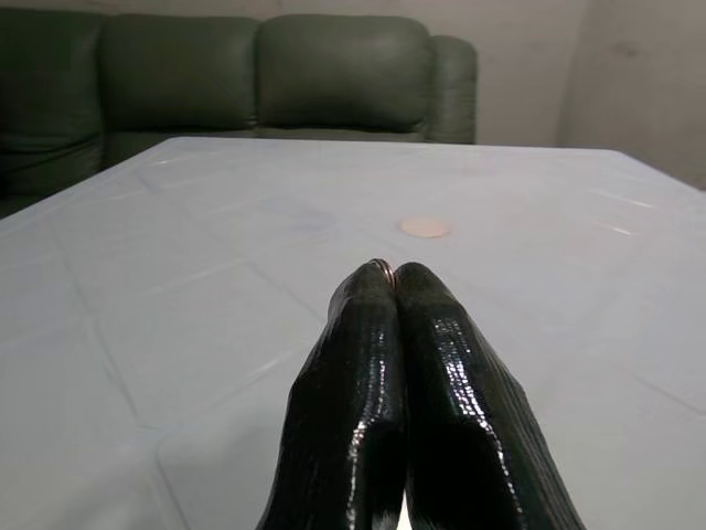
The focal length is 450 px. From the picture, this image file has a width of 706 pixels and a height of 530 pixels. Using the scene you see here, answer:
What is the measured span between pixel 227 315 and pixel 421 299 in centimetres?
22.4

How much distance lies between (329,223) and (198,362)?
0.216 metres

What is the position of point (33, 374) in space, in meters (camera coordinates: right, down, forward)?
(-0.162, 0.058, 0.226)

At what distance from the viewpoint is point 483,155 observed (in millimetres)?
837

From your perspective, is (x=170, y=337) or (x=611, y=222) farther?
(x=611, y=222)

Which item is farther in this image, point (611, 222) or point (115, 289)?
point (611, 222)

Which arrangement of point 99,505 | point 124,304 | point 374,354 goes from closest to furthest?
point 374,354 < point 99,505 < point 124,304

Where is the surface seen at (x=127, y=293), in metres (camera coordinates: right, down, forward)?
(-0.151, 0.021, 0.298)

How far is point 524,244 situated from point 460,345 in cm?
35.9

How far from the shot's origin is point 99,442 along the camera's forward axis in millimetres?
192

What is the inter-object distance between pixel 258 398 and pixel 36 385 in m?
0.110

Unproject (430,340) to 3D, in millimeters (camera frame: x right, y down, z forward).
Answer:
(12, 12, 67)

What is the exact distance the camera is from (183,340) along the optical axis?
0.838 feet

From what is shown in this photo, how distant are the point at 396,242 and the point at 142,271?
205mm

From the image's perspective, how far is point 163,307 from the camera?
0.935 ft

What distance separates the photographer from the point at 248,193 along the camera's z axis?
19.55 inches

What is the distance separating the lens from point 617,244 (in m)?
0.405

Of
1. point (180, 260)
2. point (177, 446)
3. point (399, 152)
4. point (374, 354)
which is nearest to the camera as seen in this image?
point (374, 354)

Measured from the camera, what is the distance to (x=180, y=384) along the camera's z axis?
0.224 m

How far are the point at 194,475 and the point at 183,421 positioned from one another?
3.1cm

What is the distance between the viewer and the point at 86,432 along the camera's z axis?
19.6cm

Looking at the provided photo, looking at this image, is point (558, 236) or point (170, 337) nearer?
point (170, 337)

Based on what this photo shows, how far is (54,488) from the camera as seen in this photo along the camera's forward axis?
0.172 m
